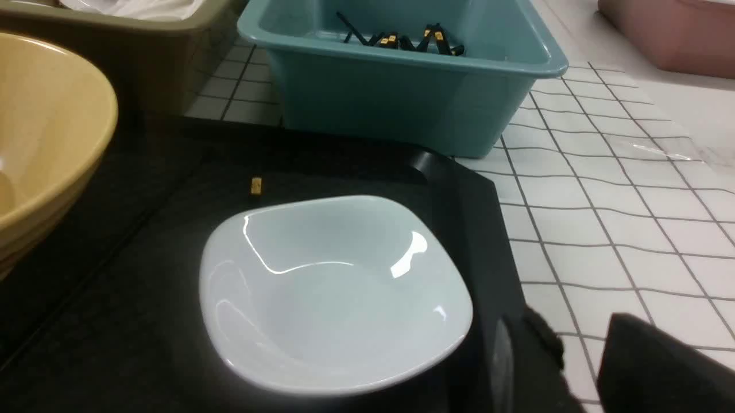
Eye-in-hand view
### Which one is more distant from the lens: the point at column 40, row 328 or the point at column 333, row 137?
The point at column 333, row 137.

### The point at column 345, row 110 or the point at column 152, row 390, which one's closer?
The point at column 152, row 390.

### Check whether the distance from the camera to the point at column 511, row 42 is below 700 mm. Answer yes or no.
Yes.

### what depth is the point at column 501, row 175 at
~409 mm.

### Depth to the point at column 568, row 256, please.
~337 mm.

